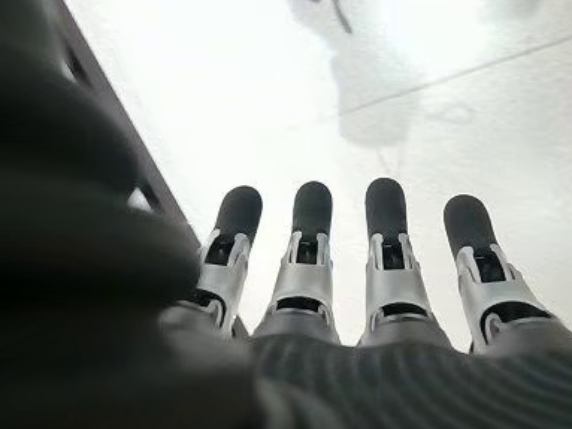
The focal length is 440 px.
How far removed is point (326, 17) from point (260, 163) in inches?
8.40

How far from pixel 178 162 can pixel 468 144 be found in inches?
15.98

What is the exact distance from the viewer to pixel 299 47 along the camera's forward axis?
555 millimetres

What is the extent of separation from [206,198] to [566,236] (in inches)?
20.39

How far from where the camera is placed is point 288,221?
66.8 centimetres

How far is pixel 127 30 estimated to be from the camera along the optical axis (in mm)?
586

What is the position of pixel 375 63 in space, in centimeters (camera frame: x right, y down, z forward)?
(11.2, -19.0, 54.4)

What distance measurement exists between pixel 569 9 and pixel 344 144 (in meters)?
0.301

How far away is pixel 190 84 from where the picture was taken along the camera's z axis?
1.976 feet

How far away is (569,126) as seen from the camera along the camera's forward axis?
0.530 meters

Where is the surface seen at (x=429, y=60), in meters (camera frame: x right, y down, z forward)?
(0.176, -0.190, 0.530)

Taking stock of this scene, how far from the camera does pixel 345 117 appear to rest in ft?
1.909

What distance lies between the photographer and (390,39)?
1.736ft

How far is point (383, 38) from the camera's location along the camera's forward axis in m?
0.530

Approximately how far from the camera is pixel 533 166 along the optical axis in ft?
1.840

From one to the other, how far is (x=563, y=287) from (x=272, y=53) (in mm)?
532

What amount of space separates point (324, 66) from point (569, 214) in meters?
0.386

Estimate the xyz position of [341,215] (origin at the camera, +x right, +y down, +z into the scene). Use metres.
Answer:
(0.081, 0.000, 0.646)
